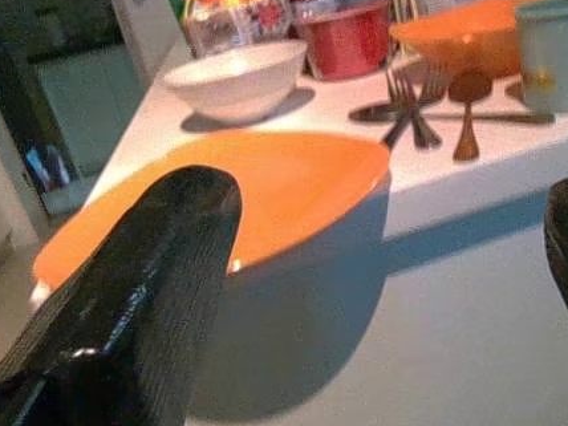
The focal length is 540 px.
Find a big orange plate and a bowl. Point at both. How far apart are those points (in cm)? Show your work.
Big orange plate: pixel (299, 179), depth ≈ 39.8 cm
Bowl: pixel (246, 90), depth ≈ 54.5 cm
Difference in the image plane ≈ 10.5 cm
Depth difference = 54.5 - 39.8 = 14.7 cm
Straight-line distance = √(difference in the image plane² + depth difference²) = √(10.5² + 14.7²) = 18.1 cm
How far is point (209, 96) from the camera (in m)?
0.546
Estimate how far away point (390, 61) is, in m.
0.707
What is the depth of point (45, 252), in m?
0.345
